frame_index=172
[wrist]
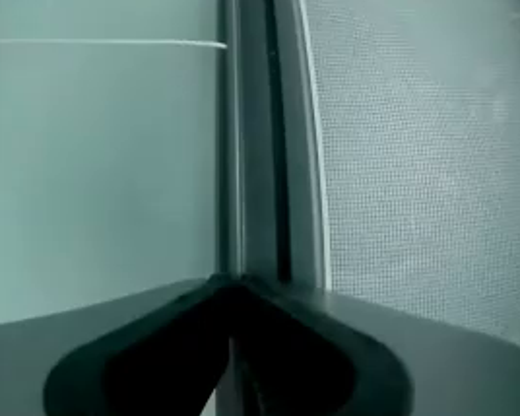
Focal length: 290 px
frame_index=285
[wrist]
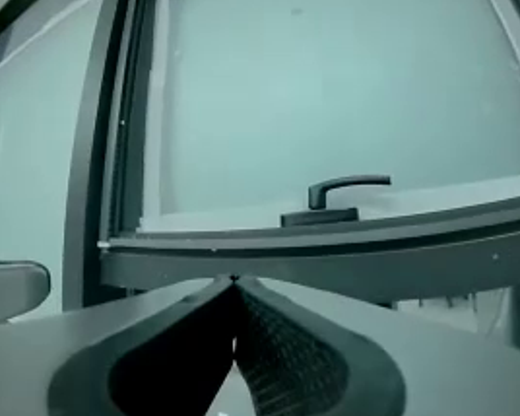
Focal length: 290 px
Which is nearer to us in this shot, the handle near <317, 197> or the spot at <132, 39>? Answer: the handle near <317, 197>
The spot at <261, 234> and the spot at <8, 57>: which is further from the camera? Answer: the spot at <8, 57>
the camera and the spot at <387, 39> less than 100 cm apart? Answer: yes
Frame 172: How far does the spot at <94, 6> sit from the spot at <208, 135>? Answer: roughly 19.0 cm
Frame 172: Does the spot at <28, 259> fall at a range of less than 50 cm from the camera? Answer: yes
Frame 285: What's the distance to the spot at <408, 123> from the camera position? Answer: roughly 43.1 cm
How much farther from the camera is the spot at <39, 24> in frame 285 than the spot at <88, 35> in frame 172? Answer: 79.4 cm
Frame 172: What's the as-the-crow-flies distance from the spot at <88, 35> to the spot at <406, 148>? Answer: roughly 28.0 cm
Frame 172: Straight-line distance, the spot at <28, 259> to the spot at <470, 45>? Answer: roughly 37.8 cm
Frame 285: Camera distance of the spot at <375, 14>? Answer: roughly 45.0 cm
